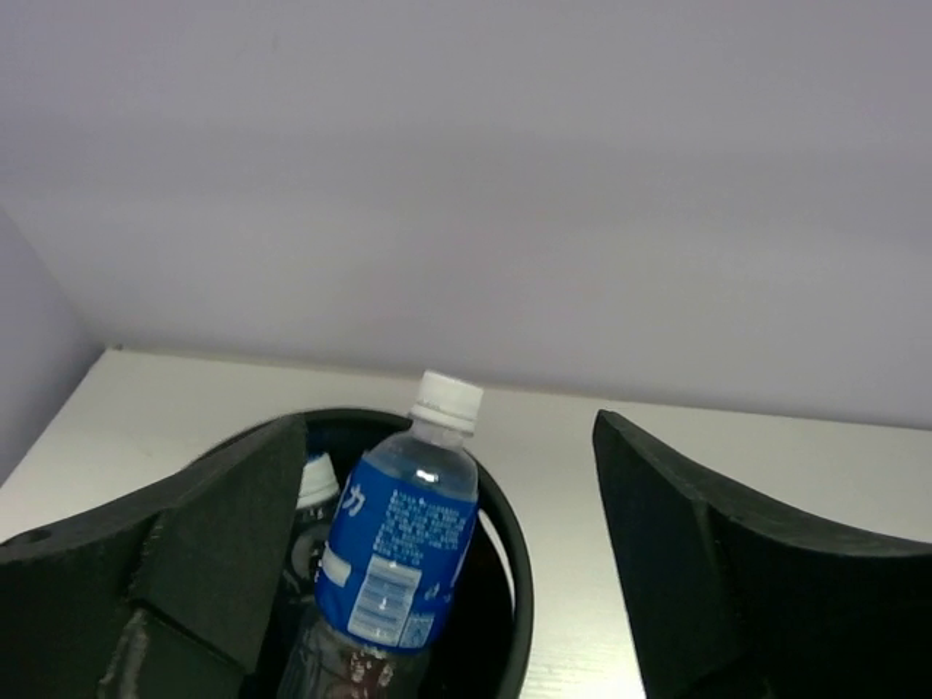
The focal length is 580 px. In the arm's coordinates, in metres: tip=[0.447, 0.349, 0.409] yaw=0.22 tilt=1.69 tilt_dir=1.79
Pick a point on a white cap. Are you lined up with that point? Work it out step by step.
White cap: at (447, 401)
Where the gripper would land if lowered straight down: (477, 652)
Offset right in the image ≈ -0.008 m
Offset up in the image ≈ 0.079 m
Image right, in the arm's axes = (cos(yaw), sin(yaw)) = (cos(0.22), sin(0.22)) = (0.976, 0.218)
Image up, in the arm's axes = (-sin(yaw), cos(yaw)) = (-0.218, 0.976)
Move = offset right · image right + offset up · image up = -0.008 · (0.976, 0.218) + 0.079 · (-0.218, 0.976) = (-0.025, 0.075) m
Goal = tip + move = (0.447, 0.349) + (-0.025, 0.075) = (0.422, 0.424) m
Distance to move = √((-0.025)² + 0.075²) = 0.079 m
Lined up (within 0.02 m)? 0.079 ≥ 0.02, so no
